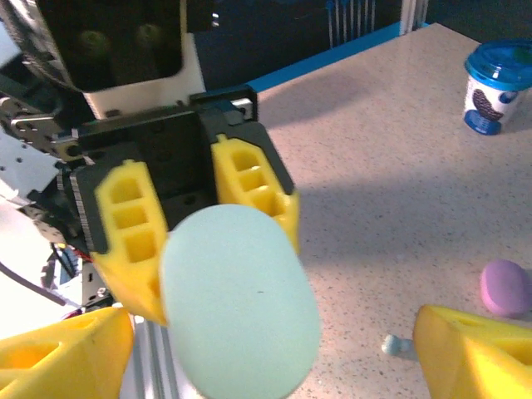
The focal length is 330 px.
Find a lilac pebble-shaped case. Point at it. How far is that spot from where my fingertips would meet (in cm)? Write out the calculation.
Where the fingertips would meet: pixel (272, 323), depth ≈ 9.3 cm
Lilac pebble-shaped case: pixel (505, 287), depth ≈ 32.9 cm
Ahead = object depth - fingertip depth = 32.9 - 9.3 = 23.6 cm
Right of the fingertips ≈ 24.3 cm
Down from the fingertips ≈ 5.2 cm
Straight-line distance = sqrt(ahead^2 + right^2 + down^2) = sqrt(23.6^2 + 24.3^2 + 5.2^2) = 34.3 cm
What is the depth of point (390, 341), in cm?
33.1
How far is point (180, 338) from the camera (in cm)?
8.7
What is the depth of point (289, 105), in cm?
64.3
